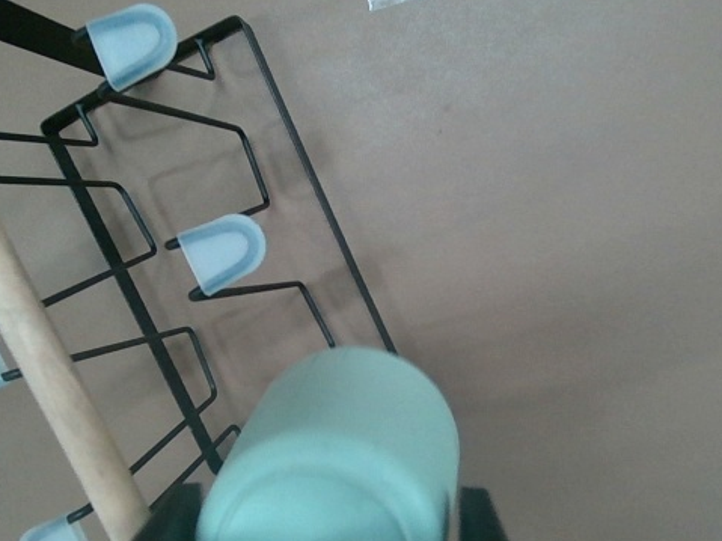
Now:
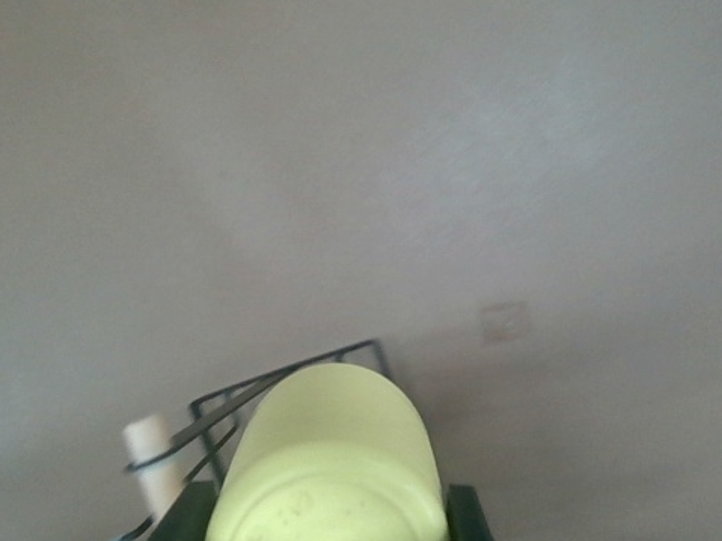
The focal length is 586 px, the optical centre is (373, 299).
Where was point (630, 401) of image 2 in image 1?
[545, 60]
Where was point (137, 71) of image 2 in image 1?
out of view
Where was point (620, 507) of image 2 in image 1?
[542, 191]
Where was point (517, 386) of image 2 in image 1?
[413, 60]
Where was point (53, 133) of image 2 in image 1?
out of view
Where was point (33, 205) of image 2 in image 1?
out of view
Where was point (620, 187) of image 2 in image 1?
out of view
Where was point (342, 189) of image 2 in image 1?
out of view
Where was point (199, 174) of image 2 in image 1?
out of view
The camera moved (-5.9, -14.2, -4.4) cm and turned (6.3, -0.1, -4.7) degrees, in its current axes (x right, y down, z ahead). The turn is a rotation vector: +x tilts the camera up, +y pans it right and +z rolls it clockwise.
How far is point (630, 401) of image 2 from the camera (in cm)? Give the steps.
Match in image 1: (545, 60)
Lens distortion: small
With the camera's turn undone = (545, 60) rotated by (-6.3, 0.1, 4.7) degrees = (556, 146)
Parallax in y = 146 - 401 = -255 px
Pixels from centre = 146 - 299 = -153 px
Depth = (focal length * move down - pixels from centre * move ahead) / parallax = (586 * (-14.2) - (-153) * (-4.4)) / (-255) = (-8321.2 - 673.2) / (-255) = -8994.4 / (-255) = 35.3 cm
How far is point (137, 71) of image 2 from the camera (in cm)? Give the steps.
Match in image 1: out of view, so can't triangulate
Depth by eye: about 38.2 cm
